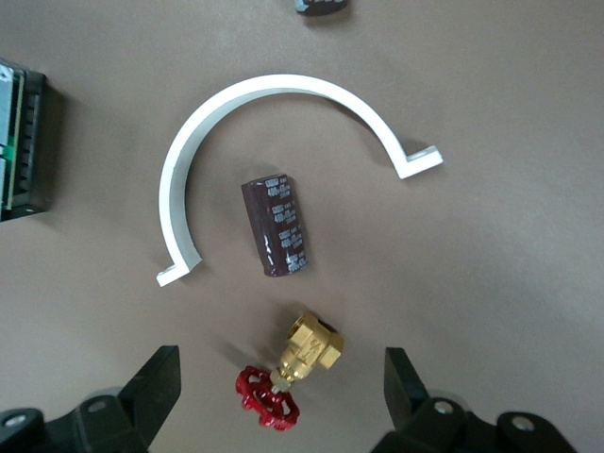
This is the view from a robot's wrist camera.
In a Cartesian frame with y pointing up over the image, would subtracting the y of the white curved bracket from the y of the dark electrolytic capacitor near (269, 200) give a negative or positive number?

Negative.

If rows were numbered upward starting from the bottom edge, which of the dark electrolytic capacitor or the red handwheel would be in a higher-numbered row?

The dark electrolytic capacitor.

If you spun the picture half a turn, which of the white curved bracket or the red handwheel would sit lower in the frame?

The white curved bracket.

